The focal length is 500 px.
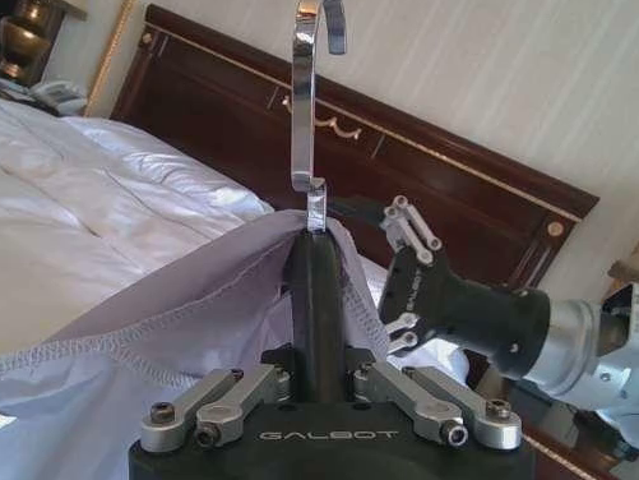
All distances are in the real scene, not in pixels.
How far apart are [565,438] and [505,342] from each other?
129.7 cm

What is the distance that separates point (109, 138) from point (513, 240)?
4.834ft

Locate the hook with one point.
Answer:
[302,84]

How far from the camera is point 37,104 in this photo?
2.03 m

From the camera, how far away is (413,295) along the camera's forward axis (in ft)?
1.23

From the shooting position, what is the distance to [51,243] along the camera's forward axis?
817 millimetres

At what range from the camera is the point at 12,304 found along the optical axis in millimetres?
617

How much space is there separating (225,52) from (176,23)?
293 millimetres

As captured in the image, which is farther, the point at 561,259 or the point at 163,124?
the point at 163,124

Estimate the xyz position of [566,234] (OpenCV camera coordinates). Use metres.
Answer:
(0.796, -0.018, 1.668)

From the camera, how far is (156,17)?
7.201 feet

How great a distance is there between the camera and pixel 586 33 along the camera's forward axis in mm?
1701

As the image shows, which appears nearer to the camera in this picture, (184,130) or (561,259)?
(561,259)

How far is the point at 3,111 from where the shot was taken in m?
1.32

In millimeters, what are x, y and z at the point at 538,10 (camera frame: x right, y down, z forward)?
(741, -777, 1748)

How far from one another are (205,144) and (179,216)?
41.22 inches

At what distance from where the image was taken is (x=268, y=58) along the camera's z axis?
201.4 cm

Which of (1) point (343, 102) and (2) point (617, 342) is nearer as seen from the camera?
(2) point (617, 342)
